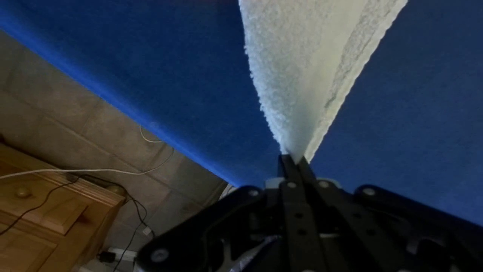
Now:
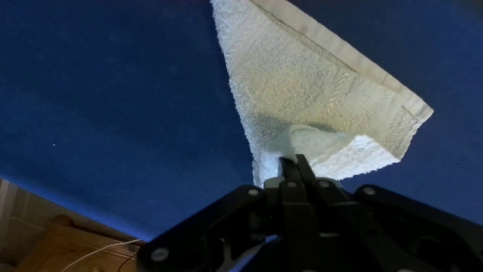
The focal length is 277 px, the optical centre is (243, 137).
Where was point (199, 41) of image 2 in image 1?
out of view
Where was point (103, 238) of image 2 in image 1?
[37, 161]
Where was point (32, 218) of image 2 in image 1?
out of view
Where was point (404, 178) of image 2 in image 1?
[427, 16]
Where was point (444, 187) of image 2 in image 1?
[473, 44]
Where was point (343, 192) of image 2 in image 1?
on the gripper
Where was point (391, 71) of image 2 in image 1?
out of view
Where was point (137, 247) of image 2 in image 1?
[77, 177]
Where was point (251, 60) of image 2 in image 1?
out of view
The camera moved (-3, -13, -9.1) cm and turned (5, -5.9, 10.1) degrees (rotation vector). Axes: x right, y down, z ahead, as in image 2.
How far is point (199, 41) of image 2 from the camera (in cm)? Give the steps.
Match in image 1: out of view, so can't triangulate
Depth ≈ 23.1 cm
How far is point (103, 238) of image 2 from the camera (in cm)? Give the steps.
Match in image 1: (37, 161)
Lens distortion: small
Corrected for the turn = (37, 161) rotated by (-5, 5.9, -10.1) degrees = (84, 215)
Shift in y = 215 - 238 = -23 px
Pixels from centre = 215 - 137 = 78 px
Depth = (focal length · move down - pixels from centre · move ahead) / shift = (277 · (-13) - 78 · (-9.1)) / (-23) = (-3601 - (-709.8)) / (-23) = -2891.2 / (-23) = 125.7 cm
